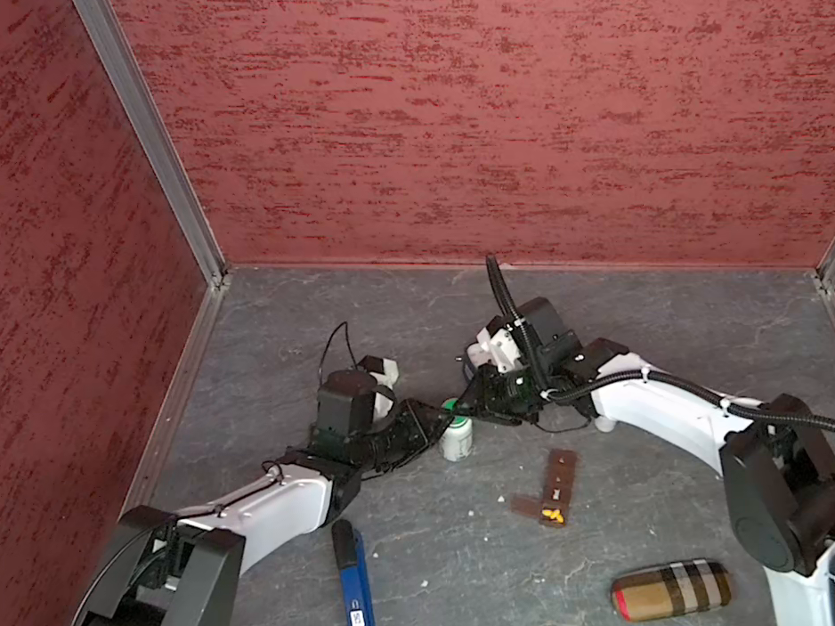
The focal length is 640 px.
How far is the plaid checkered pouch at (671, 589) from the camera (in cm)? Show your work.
Opposite edges: (611, 601), (731, 577)
Actual size ≈ 16.3 cm
Apparent size = √((731 − 611)² + (601 − 577)²) = 122 px
Depth = focal length × actual size ÷ apparent size = 640 × 16.3 ÷ 122 = 85.5 cm
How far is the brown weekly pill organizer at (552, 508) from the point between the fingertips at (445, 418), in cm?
20.2
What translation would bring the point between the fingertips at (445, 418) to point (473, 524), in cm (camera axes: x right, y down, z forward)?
3.9, 15.3, 1.1
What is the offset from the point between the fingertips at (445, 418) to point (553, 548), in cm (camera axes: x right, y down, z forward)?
15.2, 18.0, -0.7
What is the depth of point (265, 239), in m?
1.23
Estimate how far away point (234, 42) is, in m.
0.93
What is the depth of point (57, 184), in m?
0.83
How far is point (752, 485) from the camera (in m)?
0.53
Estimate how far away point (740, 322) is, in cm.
116.1
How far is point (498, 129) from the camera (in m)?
1.02
